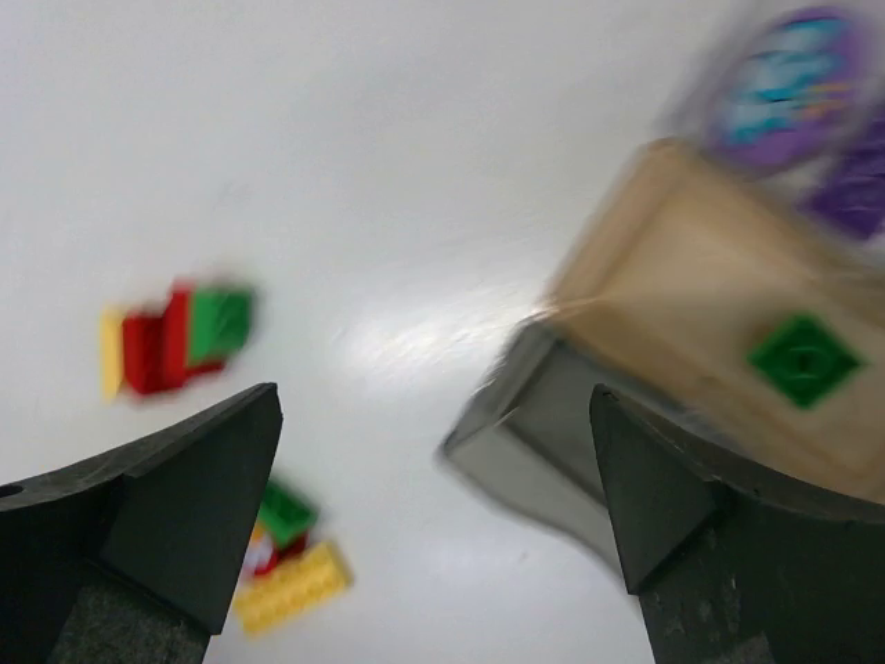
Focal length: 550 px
> Any idea how wide the green brick is? [cm] Reply in plain English.
The width across the green brick works out to 3.2 cm.
> How much is the distance from the green brick seen at (802, 360) to the smoky organizer box seen at (553, 443)? [cm] Reply in plain English.
Straight-line distance, the green brick to the smoky organizer box: 12.1 cm.
> From where this photo was taken, how far away is the green brick? [cm] Reply in plain English.
From the lens, the green brick is about 23.1 cm away.
